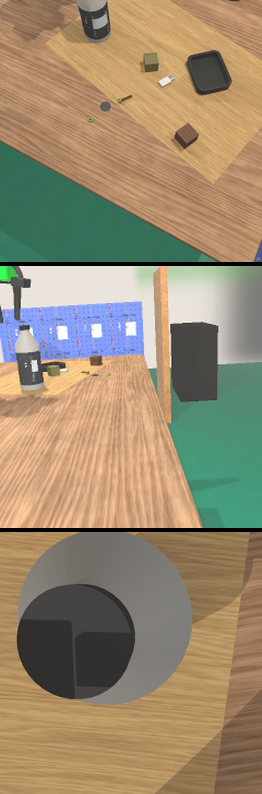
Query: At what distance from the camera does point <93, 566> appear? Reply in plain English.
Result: It's about 13.1 cm away.
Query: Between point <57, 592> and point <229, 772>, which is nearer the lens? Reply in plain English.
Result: It looks like point <57, 592> is nearer.
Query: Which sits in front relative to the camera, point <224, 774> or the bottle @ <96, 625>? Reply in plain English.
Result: Should be the bottle @ <96, 625>.
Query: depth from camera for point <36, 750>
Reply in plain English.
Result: It's roughly 31.5 cm from the lens.
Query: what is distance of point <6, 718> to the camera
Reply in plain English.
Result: Around 31.2 cm.
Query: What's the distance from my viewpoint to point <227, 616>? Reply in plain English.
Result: The camera is 28.3 cm from point <227, 616>.
